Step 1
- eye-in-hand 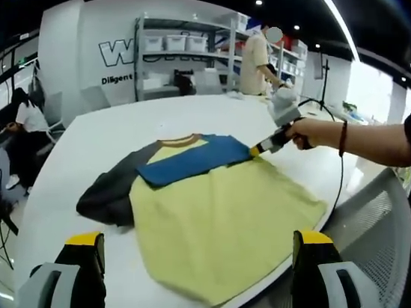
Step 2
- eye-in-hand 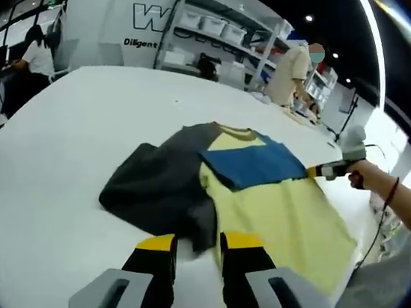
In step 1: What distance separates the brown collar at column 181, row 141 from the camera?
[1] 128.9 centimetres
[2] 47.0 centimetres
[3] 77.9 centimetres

[2] 47.0 centimetres

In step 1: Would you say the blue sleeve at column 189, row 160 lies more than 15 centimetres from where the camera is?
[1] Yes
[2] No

[1] Yes

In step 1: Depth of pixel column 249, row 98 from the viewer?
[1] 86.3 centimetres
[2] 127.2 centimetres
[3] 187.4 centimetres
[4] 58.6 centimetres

[2] 127.2 centimetres

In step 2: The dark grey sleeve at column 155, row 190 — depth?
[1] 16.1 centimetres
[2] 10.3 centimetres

[1] 16.1 centimetres

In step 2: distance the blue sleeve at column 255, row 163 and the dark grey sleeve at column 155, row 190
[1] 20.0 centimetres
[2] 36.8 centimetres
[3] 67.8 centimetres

[1] 20.0 centimetres

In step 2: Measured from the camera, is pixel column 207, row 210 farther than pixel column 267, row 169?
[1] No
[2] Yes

[1] No

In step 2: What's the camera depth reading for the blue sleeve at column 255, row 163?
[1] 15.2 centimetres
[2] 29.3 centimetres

[2] 29.3 centimetres

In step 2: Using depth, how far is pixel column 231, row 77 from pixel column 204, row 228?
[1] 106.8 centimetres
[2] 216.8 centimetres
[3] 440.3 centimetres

[2] 216.8 centimetres

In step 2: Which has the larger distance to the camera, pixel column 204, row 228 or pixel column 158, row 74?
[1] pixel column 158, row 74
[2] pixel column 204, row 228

[1] pixel column 158, row 74

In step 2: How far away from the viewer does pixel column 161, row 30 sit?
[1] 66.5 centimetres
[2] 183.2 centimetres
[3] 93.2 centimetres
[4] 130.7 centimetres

[2] 183.2 centimetres

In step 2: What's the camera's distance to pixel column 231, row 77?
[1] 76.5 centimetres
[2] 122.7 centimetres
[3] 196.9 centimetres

[3] 196.9 centimetres

